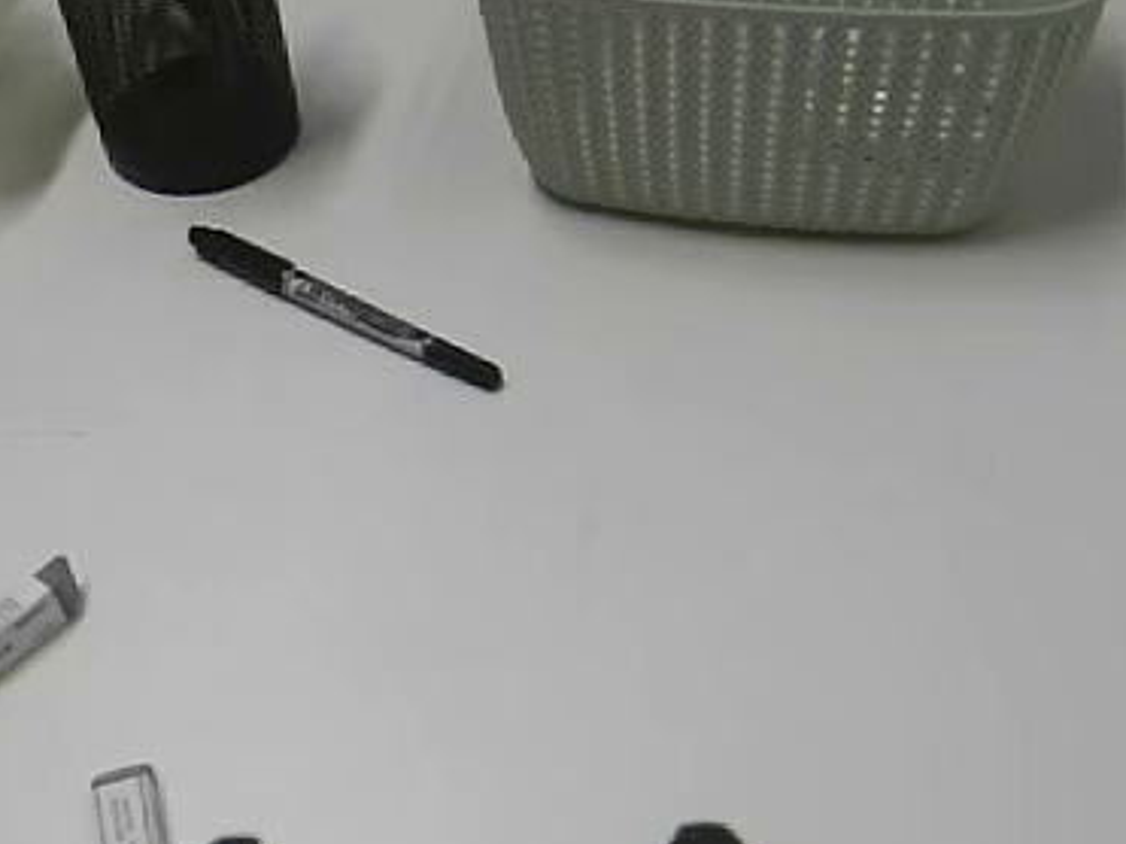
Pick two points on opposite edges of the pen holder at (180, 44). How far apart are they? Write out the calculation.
Actual size ~ 7.3 cm
Edge pixels: (87, 89), (286, 49)
Apparent size = sqrt((286 - 87)**2 + (89 - 49)**2) = 203 px
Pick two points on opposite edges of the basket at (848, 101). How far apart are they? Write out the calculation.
Actual size ~ 17.6 cm
Edge pixels: (505, 100), (1060, 100)
Apparent size = 1060 - 505 = 555 px
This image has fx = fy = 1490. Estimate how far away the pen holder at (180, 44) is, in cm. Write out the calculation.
Depth = focal length * actual size / apparent size = 1490 * 7.3 / 203 = 53.6 cm
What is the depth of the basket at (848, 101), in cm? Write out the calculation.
Depth = focal length * actual size / apparent size = 1490 * 17.6 / 555 = 47.3 cm
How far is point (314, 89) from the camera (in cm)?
59.2
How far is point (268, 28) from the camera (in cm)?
53.5
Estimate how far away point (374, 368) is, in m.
0.49
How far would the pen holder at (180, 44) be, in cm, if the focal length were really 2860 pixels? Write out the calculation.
Depth = focal length * actual size / apparent size = 2860 * 7.3 / 203 = 102.8 cm
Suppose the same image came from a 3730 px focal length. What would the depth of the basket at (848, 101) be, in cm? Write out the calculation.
Depth = focal length * actual size / apparent size = 3730 * 17.6 / 555 = 118.3 cm
